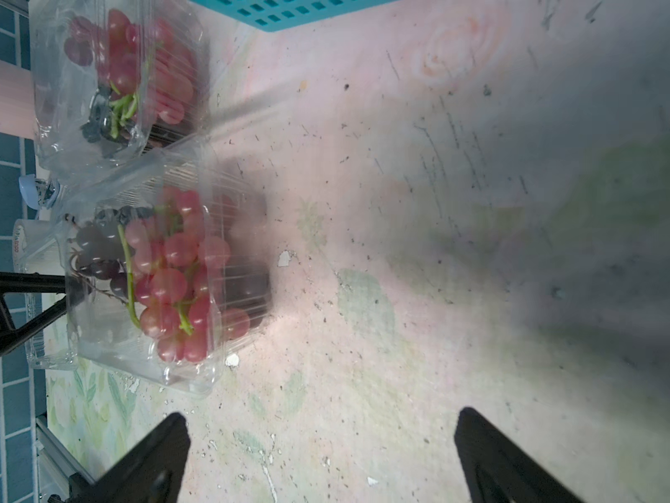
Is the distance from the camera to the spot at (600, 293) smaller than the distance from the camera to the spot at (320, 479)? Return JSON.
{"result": true}

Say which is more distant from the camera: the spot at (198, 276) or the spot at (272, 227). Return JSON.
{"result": "spot at (272, 227)"}

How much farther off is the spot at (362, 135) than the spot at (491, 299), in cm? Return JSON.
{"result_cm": 2.9}

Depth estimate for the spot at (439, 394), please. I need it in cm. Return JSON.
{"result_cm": 14.6}

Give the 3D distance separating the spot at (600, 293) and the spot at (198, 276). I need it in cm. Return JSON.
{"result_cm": 18.2}

